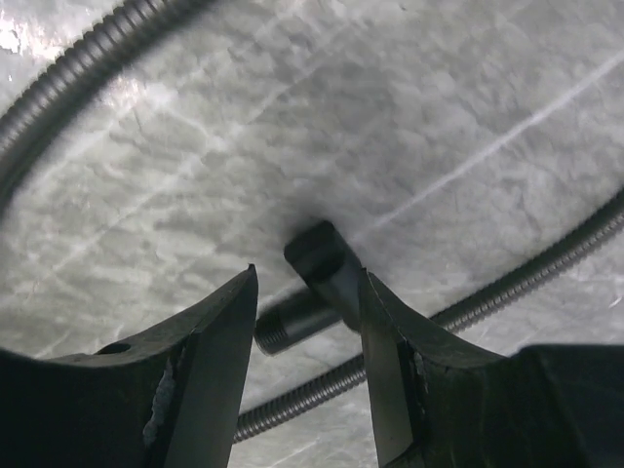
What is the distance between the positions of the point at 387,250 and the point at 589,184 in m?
0.106

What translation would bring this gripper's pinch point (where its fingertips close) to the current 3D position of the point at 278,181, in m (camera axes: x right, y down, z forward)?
(-0.012, -0.040, 0.012)

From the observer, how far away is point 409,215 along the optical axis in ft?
0.595

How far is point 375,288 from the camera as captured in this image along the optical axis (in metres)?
0.122

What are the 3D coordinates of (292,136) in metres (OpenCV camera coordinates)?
(-0.011, -0.038, 0.152)

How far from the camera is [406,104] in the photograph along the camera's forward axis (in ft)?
0.499

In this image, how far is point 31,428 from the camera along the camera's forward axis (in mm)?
40

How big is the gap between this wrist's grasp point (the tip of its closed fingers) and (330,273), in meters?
0.018

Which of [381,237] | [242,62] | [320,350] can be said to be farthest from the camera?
[320,350]

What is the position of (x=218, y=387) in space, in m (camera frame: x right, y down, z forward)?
(-0.026, 0.040, 0.098)

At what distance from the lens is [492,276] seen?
21.2cm

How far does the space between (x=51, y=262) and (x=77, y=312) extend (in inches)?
1.17

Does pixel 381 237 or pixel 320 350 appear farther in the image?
pixel 320 350

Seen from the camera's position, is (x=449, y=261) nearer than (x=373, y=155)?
No

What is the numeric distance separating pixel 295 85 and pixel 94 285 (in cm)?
12.7

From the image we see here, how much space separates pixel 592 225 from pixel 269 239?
0.547 feet

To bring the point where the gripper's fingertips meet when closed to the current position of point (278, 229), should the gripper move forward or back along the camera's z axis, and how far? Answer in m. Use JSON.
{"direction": "forward", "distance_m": 0.024}

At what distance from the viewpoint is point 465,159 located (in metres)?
0.170

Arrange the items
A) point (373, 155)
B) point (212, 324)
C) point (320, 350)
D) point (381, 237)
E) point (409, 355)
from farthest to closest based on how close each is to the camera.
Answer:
point (320, 350)
point (381, 237)
point (373, 155)
point (212, 324)
point (409, 355)

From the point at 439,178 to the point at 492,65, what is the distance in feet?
0.163

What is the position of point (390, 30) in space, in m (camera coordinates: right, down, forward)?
(0.026, -0.072, 0.137)

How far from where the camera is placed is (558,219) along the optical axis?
19.8 cm

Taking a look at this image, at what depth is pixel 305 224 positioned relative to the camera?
0.174 meters

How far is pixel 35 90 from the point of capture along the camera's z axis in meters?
0.119

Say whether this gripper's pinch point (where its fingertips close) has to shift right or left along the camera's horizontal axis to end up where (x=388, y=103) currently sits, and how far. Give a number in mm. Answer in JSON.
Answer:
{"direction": "right", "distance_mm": 33}

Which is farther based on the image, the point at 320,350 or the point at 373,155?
the point at 320,350

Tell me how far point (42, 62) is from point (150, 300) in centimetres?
10.7
